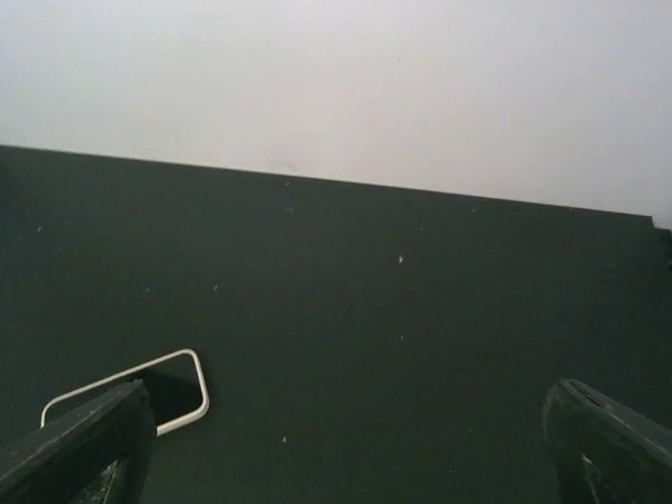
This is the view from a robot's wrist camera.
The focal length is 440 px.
<question>Estimate the true distance between the spot at x=476, y=217 and the spot at x=263, y=284. In cm, please.</question>
<answer>29.3 cm</answer>
<question>Can you tell how far the spot at x=605, y=169 is from the camera? In cm, please.</question>
<answer>53.5 cm</answer>
<question>The spot at x=263, y=284 is how far from the camera? In cm, please.</question>
<answer>52.1 cm</answer>
<question>Tell me how far it is between the spot at x=433, y=19 and the spot at x=29, y=195. In cm, please.</question>
<answer>64.8 cm</answer>
<question>What depth does the camera see the spot at x=476, y=217 at? In cm, please.</question>
<answer>57.9 cm</answer>
<question>Could you estimate how far the spot at x=433, y=19 is from the camera? In cm, please.</question>
<answer>46.6 cm</answer>
